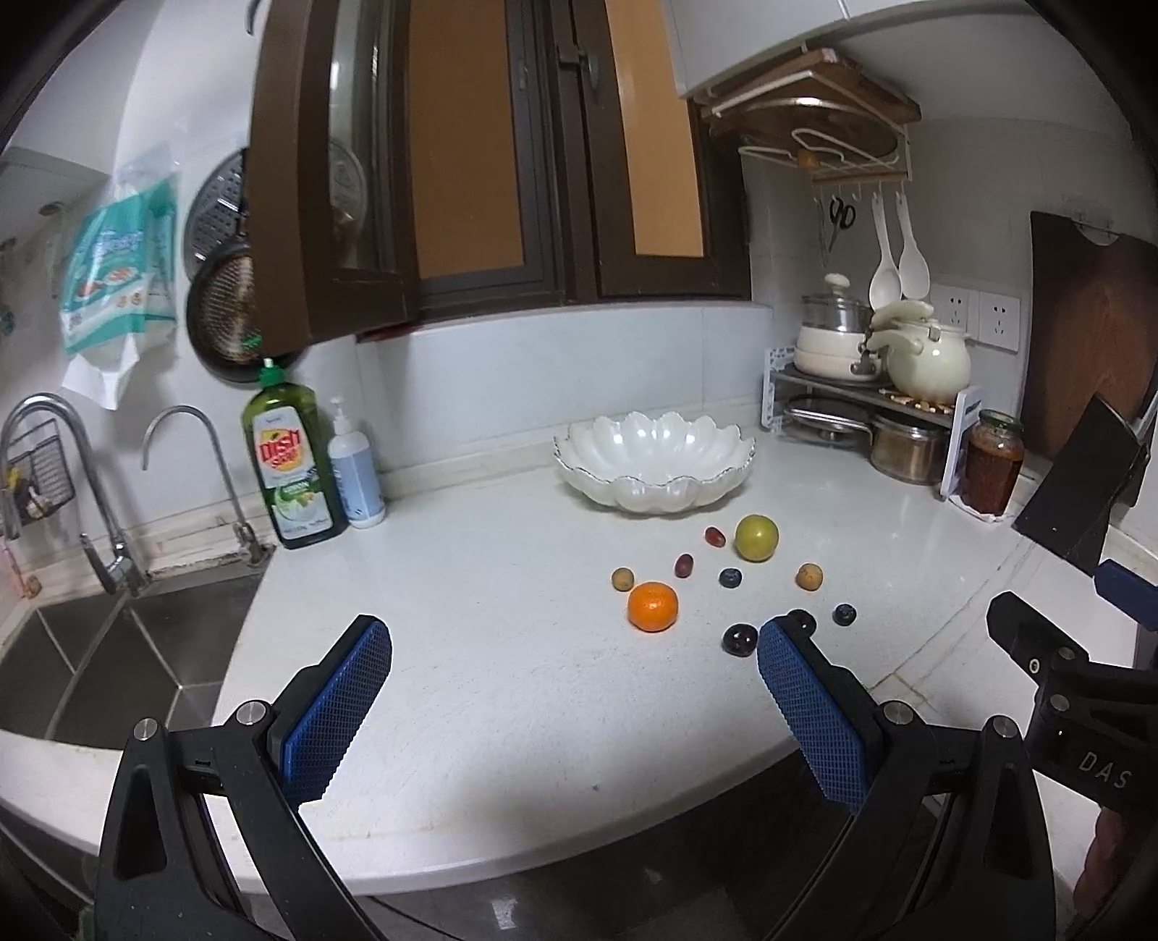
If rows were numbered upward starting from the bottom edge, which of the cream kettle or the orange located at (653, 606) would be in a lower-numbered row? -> the orange
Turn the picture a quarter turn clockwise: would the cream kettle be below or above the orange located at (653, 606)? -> below
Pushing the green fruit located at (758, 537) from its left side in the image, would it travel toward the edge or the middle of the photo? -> the edge
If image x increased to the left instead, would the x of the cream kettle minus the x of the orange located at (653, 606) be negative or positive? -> negative
